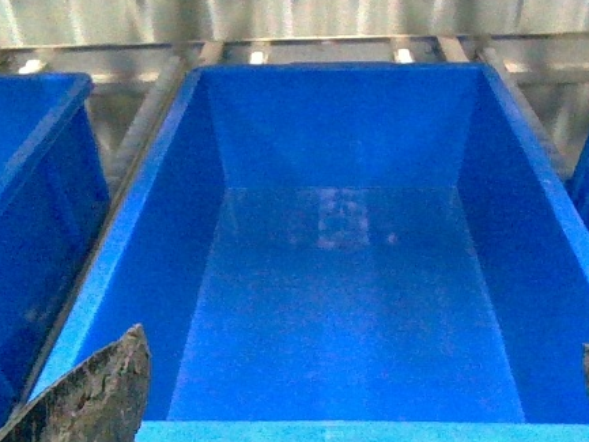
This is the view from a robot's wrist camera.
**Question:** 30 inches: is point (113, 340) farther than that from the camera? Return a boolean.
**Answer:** False

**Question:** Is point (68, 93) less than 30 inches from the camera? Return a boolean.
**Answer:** True

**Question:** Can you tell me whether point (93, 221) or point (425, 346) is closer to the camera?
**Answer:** Point (425, 346).

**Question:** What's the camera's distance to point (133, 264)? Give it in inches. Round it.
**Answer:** 17 inches.

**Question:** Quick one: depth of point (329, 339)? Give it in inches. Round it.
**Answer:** 22 inches.

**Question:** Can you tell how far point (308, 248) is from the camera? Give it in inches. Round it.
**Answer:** 27 inches.

